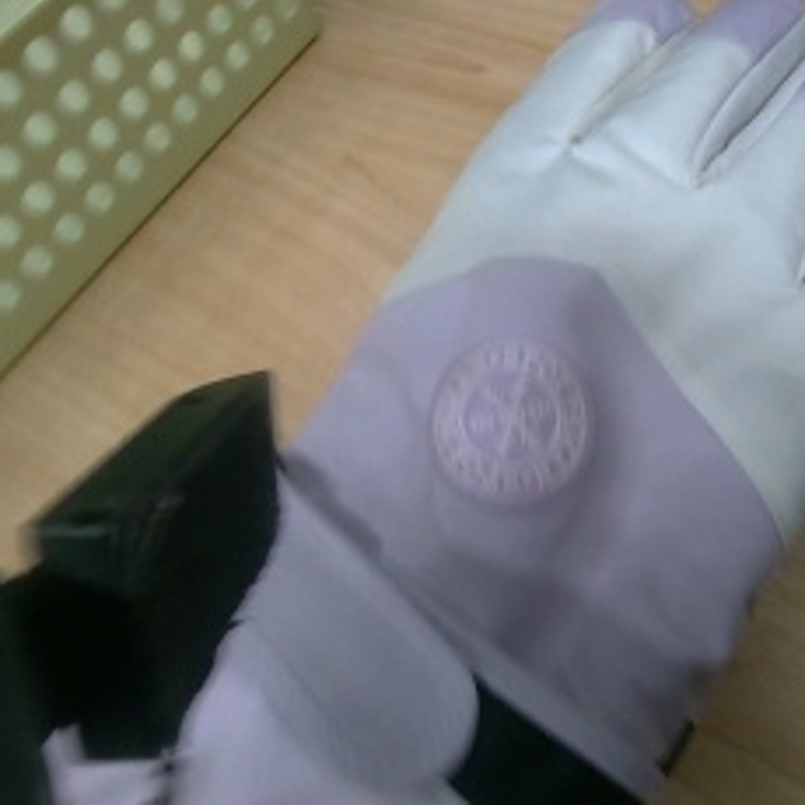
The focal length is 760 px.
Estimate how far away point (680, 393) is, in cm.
13.8
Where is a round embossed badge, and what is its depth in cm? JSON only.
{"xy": [509, 411], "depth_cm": 13.1}
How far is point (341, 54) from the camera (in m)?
0.31
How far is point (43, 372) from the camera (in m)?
0.25
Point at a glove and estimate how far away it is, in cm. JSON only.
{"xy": [582, 432], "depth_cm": 13.3}
